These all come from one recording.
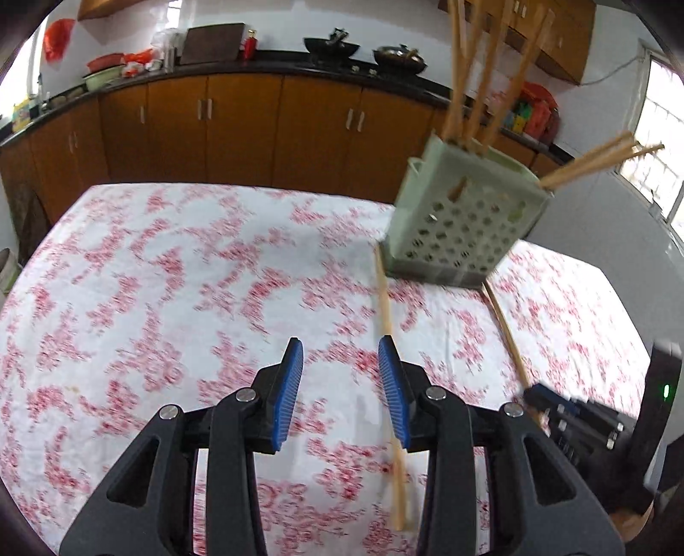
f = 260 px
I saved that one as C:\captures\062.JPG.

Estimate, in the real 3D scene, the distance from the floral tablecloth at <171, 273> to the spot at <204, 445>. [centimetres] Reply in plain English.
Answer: The estimated distance from the spot at <204, 445> to the floral tablecloth at <171, 273> is 18.3 centimeters.
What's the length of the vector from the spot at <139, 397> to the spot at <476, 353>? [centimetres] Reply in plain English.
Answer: The distance from the spot at <139, 397> to the spot at <476, 353> is 27.4 centimeters.
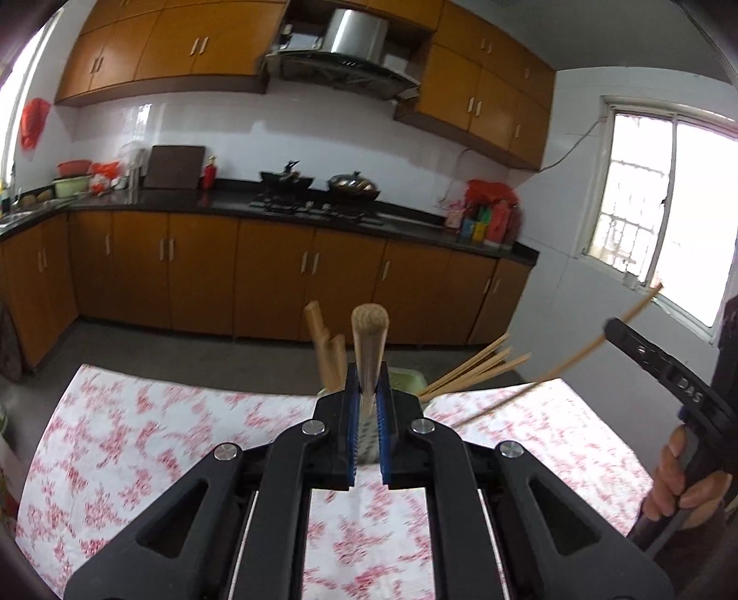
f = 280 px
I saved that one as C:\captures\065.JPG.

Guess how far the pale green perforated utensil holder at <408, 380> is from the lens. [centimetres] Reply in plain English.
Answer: The z-distance from the camera to the pale green perforated utensil holder at <408, 380> is 36.3 centimeters.
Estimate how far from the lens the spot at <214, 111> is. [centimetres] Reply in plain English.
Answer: From the lens, the spot at <214, 111> is about 132.3 centimeters away.
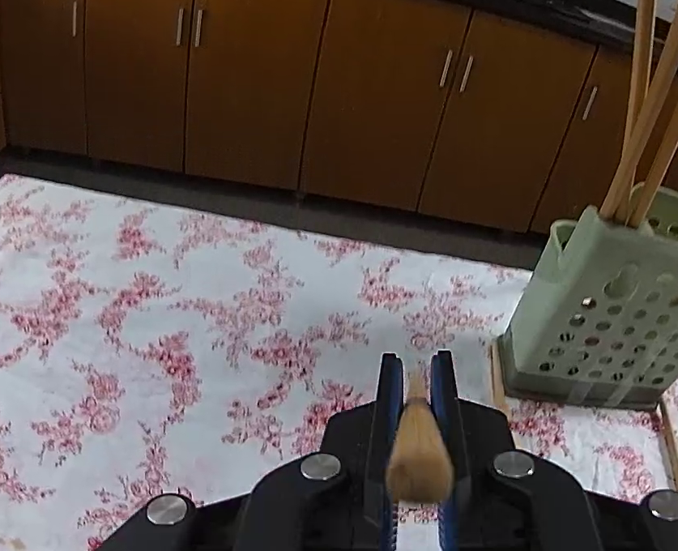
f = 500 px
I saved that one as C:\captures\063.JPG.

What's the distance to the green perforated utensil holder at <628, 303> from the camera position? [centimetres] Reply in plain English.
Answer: The green perforated utensil holder at <628, 303> has a depth from the camera of 24.2 centimeters.
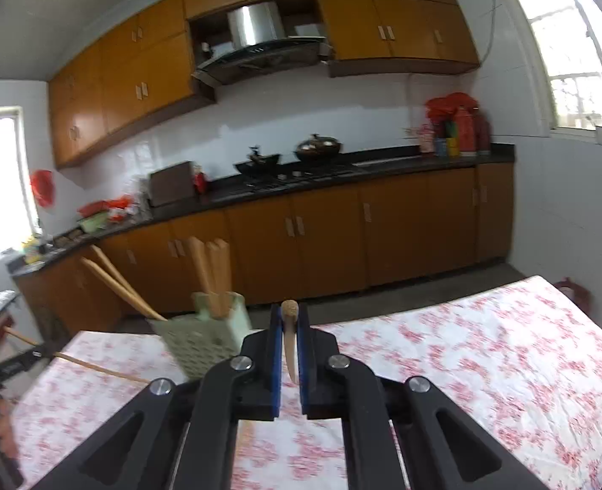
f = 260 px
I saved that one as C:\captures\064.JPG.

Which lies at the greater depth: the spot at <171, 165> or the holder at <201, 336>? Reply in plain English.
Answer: Looking at the spot at <171, 165> and the holder at <201, 336>, the one further back is the spot at <171, 165>.
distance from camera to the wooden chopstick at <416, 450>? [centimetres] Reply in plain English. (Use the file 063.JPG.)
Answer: The distance between the camera and the wooden chopstick at <416, 450> comes out to 7.6 centimeters.
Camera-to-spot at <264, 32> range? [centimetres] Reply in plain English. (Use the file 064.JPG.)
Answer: Measured from the camera, the spot at <264, 32> is 125.9 centimeters away.
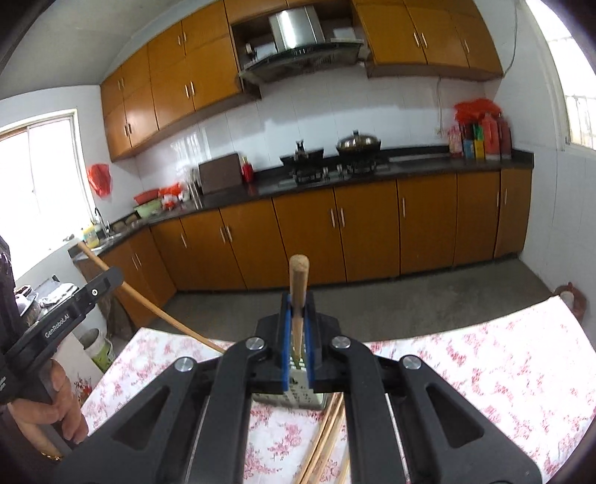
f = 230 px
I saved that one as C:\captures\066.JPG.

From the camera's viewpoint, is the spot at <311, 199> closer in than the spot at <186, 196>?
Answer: Yes
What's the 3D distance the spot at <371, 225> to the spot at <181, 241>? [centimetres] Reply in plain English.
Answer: Between the spot at <371, 225> and the spot at <181, 241>, the distance is 138.6 centimeters.
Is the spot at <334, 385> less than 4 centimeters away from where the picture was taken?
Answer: No
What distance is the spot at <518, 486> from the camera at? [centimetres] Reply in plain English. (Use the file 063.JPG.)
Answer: The photo places the spot at <518, 486> at a depth of 7.0 centimeters.
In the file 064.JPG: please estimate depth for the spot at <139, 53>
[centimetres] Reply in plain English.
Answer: Measured from the camera, the spot at <139, 53> is 120.8 centimeters away.
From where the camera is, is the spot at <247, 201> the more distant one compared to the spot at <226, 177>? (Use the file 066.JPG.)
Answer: No
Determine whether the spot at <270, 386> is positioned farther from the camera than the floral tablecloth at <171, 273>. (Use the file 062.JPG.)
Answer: No
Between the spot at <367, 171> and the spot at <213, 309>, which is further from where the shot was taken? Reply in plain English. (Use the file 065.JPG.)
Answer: Comparing the spot at <213, 309> with the spot at <367, 171>, the object at greater depth is the spot at <367, 171>.
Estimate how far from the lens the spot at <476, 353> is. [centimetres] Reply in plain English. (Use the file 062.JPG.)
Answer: The scene depth at the spot at <476, 353> is 21.2 centimeters.
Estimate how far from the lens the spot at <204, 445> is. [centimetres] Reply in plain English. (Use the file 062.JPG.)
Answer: The spot at <204, 445> is at a depth of 6.3 centimeters.
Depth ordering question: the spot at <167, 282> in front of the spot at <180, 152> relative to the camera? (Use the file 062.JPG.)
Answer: Yes
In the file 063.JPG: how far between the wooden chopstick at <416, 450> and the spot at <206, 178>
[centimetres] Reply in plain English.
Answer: Straight-line distance, the wooden chopstick at <416, 450> to the spot at <206, 178>: 161.1 centimeters.
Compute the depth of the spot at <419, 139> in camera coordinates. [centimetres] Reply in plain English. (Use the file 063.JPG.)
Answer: The spot at <419, 139> sits 138.1 centimeters from the camera.
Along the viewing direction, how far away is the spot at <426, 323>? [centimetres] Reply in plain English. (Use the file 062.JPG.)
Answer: The spot at <426, 323> is at a depth of 22.6 centimeters.
